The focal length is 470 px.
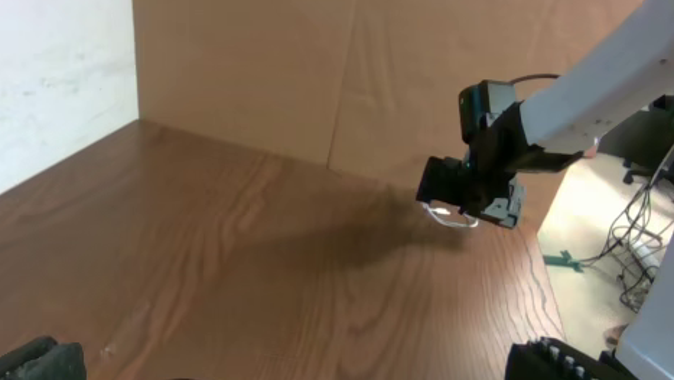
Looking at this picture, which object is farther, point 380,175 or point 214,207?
point 380,175

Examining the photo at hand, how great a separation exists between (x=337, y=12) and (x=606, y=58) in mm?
492

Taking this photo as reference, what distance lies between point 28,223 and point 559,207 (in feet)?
10.068

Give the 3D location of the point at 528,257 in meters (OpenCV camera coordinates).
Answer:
(0.307, 0.110, 0.777)

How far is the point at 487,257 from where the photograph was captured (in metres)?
0.753

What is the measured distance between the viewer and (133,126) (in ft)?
3.040

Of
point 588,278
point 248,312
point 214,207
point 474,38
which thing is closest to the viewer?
point 248,312

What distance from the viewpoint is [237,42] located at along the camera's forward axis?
84.2 centimetres

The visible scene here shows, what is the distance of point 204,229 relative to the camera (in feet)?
2.207

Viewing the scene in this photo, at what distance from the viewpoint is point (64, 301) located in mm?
499

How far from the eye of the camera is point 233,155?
0.895 m

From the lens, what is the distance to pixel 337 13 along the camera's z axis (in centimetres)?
79.0

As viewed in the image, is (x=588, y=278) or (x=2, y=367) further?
(x=588, y=278)

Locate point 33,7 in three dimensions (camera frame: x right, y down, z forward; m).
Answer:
(-0.426, -0.256, 0.626)

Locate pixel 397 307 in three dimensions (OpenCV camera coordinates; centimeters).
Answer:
(7.6, 15.0, 60.8)

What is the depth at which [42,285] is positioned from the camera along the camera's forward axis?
511mm

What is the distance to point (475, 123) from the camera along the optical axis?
57.2cm

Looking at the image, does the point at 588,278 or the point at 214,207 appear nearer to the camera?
the point at 214,207

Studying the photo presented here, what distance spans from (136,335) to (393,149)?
56.3 centimetres

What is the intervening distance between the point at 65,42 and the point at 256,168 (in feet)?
1.224

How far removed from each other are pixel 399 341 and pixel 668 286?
291 millimetres

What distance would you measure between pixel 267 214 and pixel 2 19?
1.472ft

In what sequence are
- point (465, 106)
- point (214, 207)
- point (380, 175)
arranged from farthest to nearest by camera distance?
point (380, 175), point (214, 207), point (465, 106)
